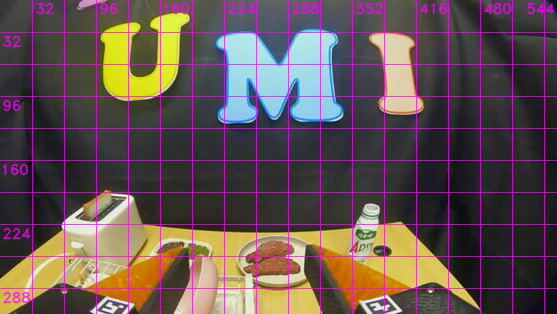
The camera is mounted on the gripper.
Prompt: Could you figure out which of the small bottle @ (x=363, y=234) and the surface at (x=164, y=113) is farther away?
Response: The surface at (x=164, y=113) lies farther out.

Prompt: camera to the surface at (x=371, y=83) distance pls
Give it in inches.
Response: The depth is 24.9 inches.

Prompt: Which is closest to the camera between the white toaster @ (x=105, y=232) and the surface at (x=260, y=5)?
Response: That would be the white toaster @ (x=105, y=232).

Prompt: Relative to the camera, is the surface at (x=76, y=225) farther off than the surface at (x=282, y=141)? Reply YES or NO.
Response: NO

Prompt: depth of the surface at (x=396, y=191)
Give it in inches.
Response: Its depth is about 28.4 inches.

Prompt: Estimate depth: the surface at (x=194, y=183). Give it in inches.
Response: Its depth is about 26.6 inches.

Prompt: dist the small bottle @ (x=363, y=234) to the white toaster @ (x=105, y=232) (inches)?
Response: I'd say 21.8 inches.

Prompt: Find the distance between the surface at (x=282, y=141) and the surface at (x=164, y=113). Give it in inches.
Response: It comes to 13.7 inches.

